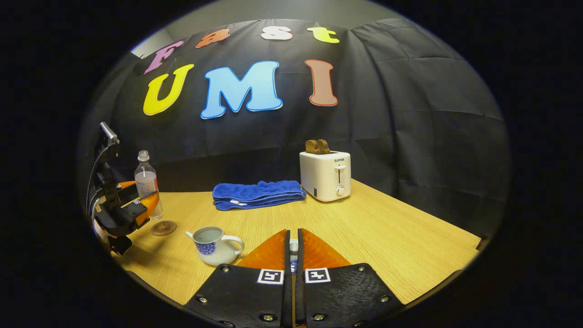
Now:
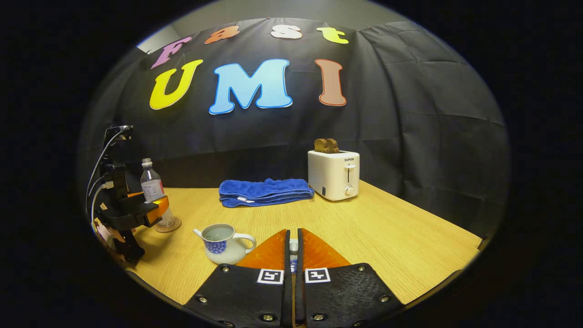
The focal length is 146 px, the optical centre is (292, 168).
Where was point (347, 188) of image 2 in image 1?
[339, 189]
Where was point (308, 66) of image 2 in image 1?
[298, 67]
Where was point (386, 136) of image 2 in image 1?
[379, 135]
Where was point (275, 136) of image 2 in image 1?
[266, 139]
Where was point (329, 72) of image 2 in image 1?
[319, 72]
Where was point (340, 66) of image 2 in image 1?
[330, 66]
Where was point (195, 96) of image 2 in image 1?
[187, 101]
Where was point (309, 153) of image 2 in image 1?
[301, 154]
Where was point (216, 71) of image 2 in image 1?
[206, 75]
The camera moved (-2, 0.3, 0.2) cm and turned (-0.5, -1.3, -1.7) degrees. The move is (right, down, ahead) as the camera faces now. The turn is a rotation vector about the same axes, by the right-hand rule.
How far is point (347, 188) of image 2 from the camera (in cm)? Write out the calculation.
Match in image 1: (339, 189)
Lens distortion: small
Corrected for the turn = (339, 189) rotated by (0.5, 1.3, 1.7) degrees = (342, 189)
Disparity in x = 342 - 347 = -5 px, too small to triangulate
Depth ≈ 43.5 cm
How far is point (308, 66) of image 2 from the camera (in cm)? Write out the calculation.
Match in image 1: (298, 67)
Lens distortion: too large to triangulate
Depth ≈ 58.8 cm
